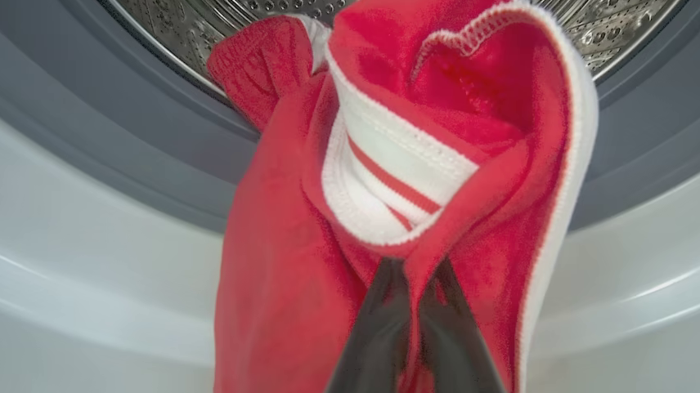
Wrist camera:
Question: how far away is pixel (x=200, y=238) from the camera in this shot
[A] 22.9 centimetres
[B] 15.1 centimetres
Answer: [A] 22.9 centimetres

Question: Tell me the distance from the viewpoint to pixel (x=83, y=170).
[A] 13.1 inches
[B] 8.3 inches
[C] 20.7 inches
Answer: [B] 8.3 inches

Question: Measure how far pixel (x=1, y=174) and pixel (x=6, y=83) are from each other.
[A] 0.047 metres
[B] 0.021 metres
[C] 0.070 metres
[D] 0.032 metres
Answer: [A] 0.047 metres

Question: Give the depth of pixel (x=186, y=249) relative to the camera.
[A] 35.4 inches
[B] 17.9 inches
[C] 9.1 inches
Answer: [C] 9.1 inches

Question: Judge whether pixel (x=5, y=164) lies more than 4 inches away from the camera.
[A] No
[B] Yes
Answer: [B] Yes

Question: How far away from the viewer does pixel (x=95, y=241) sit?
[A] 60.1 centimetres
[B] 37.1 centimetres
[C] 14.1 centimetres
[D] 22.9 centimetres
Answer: [D] 22.9 centimetres

